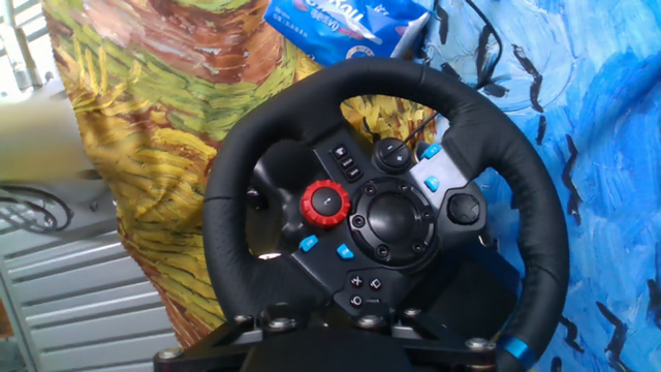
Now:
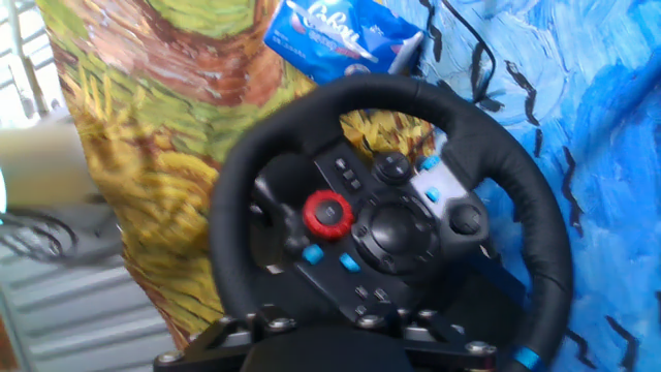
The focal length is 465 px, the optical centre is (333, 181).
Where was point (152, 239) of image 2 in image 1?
[147, 215]
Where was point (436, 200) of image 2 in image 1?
[435, 190]
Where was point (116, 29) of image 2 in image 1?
[112, 1]
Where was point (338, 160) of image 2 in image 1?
[338, 149]
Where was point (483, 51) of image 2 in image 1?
[491, 34]
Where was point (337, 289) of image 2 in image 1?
[333, 279]
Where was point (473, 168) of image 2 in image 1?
[474, 158]
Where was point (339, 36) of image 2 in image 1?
[342, 16]
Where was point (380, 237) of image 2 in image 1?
[377, 226]
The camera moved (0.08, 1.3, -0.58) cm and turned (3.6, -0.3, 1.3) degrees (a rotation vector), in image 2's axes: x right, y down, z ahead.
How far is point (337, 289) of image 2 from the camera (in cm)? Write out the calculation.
Same point in image 1: (333, 279)
Lens distortion: small
Without the rotation = (333, 279) rotated by (-3.6, 0.3, -1.3) degrees = (338, 310)
Parallax in y = 310 - 289 = 21 px
Pixels from centre = 310 - 181 = 129 px
Depth = (focal length * move down - pixels from centre * move ahead) / parallax = (465 * 1.3 - 129 * (-0.58)) / 21 = (604.5 - (-74.82)) / 21 = 679.32 / 21 = 32.3 cm
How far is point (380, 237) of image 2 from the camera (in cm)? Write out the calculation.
Same point in image 1: (377, 226)
Lens distortion: small
Without the rotation = (377, 226) rotated by (-3.6, 0.3, -1.3) degrees = (381, 255)
Parallax in y = 255 - 237 = 18 px
Pixels from centre = 255 - 181 = 74 px
Depth = (focal length * move down - pixels from centre * move ahead) / parallax = (465 * 1.3 - 74 * (-0.58)) / 18 = (604.5 - (-42.92)) / 18 = 647.42 / 18 = 36.0 cm
